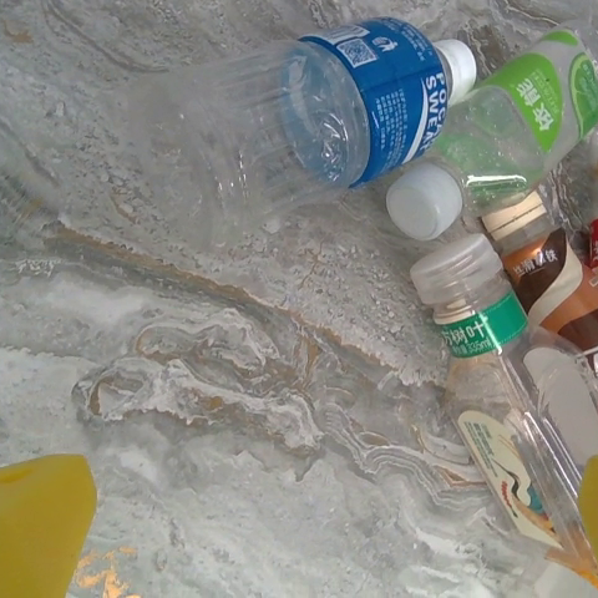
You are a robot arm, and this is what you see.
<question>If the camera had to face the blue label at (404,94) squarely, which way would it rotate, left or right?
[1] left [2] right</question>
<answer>2</answer>
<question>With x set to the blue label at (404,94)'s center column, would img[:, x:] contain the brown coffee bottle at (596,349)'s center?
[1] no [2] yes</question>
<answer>2</answer>
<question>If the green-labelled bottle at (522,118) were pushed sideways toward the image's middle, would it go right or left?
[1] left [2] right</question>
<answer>1</answer>
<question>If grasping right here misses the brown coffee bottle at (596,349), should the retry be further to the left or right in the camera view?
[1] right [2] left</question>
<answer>1</answer>
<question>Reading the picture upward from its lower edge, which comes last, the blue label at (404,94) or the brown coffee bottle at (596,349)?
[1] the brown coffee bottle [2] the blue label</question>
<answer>2</answer>
